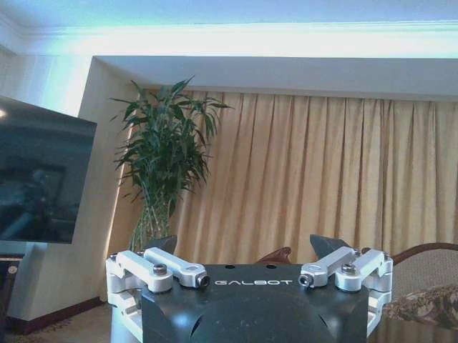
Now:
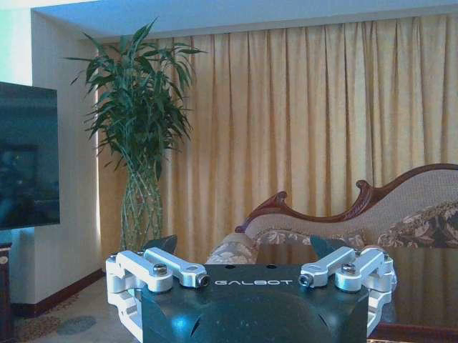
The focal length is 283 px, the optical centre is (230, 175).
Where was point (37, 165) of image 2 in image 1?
[65, 186]
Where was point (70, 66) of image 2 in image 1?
[113, 106]
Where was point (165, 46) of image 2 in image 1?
[198, 98]
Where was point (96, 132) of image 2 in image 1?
[123, 164]
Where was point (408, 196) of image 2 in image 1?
[414, 272]
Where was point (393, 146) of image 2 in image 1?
[404, 218]
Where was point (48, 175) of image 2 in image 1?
[72, 197]
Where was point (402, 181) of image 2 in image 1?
[410, 254]
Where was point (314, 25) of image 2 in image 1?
[336, 97]
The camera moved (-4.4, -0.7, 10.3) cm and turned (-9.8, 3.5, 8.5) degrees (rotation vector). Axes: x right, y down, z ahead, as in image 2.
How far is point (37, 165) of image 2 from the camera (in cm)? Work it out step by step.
Match in image 1: (65, 186)
Lens distortion: small
Corrected for the turn = (65, 186) rotated by (9.8, -3.5, -8.5) degrees = (41, 164)
Parallax in x = 41 - 37 = 4 px, too small to triangulate
Estimated depth ~ 188.0 cm
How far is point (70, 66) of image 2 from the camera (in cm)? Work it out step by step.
Match in image 1: (113, 106)
Lens distortion: small
Corrected for the turn = (113, 106) rotated by (9.8, -3.5, -8.5) degrees = (72, 71)
Parallax in y = 71 - 66 = 5 px, too small to triangulate
Estimated depth ~ 241.6 cm
